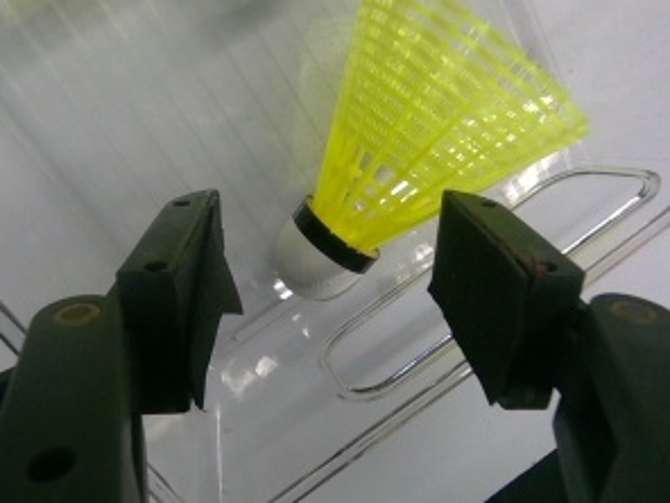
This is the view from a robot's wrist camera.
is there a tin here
nope
Does this frame include the tray floor?
yep
the depth at pixel <408, 277>, in inches?
approx. 6.9 in
how far away is pixel <426, 438> from the camera in this shot
Report lengths in inches.
approx. 7.5 in
